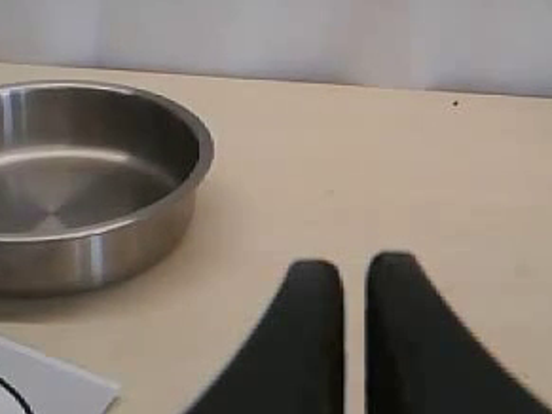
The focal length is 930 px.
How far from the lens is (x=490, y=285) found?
502 mm

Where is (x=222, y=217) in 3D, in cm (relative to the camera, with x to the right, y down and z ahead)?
(-3.1, 0.6, 54.8)

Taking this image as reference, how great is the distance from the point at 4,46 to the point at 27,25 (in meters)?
0.03

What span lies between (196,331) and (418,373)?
1.243 feet

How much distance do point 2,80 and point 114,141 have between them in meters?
0.16

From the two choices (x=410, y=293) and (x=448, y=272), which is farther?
(x=448, y=272)

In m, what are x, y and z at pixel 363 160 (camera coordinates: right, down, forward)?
(0.058, -0.031, 0.615)

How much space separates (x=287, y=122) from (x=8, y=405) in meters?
0.31

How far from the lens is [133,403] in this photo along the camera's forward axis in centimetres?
41.9

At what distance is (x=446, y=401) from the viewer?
0.08 m

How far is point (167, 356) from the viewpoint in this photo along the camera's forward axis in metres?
0.45

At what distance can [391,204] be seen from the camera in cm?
56.9

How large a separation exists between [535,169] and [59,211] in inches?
12.05

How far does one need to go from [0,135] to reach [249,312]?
212 millimetres

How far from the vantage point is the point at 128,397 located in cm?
42.2

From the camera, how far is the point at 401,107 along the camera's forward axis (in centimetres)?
69.1

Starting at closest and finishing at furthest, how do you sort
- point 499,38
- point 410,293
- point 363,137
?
point 410,293 → point 363,137 → point 499,38

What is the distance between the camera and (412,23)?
0.69m

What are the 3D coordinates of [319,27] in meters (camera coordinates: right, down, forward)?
(0.033, -0.136, 0.701)

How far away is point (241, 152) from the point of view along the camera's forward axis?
0.62 meters

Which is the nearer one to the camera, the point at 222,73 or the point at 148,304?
the point at 148,304

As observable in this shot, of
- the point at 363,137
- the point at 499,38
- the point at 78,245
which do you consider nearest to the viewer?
the point at 78,245

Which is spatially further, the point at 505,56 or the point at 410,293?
the point at 505,56
